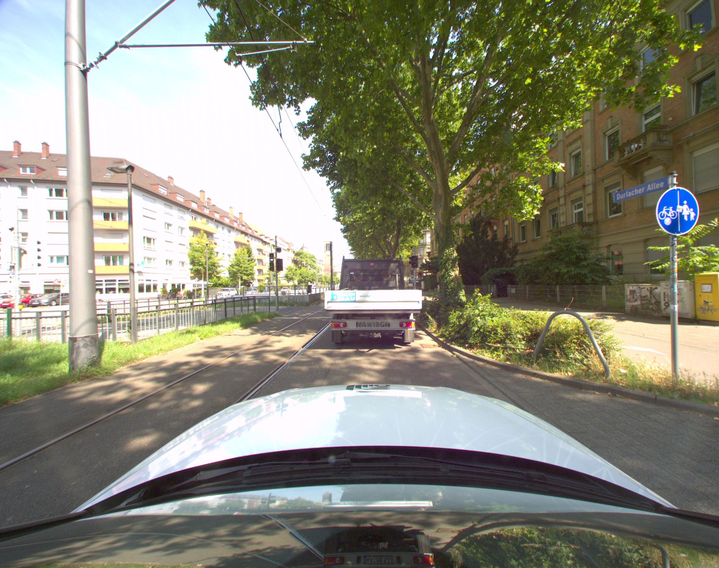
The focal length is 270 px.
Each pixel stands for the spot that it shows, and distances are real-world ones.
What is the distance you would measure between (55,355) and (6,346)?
235 centimetres

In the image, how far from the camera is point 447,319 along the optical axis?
325 inches

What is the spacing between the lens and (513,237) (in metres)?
27.9

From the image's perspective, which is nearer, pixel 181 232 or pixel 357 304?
pixel 357 304

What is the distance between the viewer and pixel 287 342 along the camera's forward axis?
710cm

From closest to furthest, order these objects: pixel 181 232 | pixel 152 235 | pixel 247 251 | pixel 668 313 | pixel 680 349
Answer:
1. pixel 680 349
2. pixel 668 313
3. pixel 152 235
4. pixel 181 232
5. pixel 247 251

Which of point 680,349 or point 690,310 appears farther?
point 690,310

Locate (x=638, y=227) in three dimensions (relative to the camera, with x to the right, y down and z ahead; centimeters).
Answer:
(1529, -303, 1502)

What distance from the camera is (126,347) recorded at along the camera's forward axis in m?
6.22

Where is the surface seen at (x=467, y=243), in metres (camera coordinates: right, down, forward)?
(9.49, -3.57, 24.75)

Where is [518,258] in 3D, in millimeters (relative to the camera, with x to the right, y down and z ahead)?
(15589, -2414, 27224)

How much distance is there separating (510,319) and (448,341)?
1641 mm

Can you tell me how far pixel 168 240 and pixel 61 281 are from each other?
14.6 m

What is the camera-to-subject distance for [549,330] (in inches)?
189

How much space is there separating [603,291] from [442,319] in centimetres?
722

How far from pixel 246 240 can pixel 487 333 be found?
70.5 m

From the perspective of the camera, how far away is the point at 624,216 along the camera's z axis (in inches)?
628

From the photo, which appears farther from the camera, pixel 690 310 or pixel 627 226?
pixel 627 226

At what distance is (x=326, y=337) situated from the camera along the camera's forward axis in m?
7.69

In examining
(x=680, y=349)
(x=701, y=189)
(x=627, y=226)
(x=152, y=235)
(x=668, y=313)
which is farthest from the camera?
(x=152, y=235)

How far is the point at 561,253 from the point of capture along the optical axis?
13.0 meters

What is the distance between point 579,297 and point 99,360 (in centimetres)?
1860

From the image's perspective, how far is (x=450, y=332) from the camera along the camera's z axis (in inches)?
275
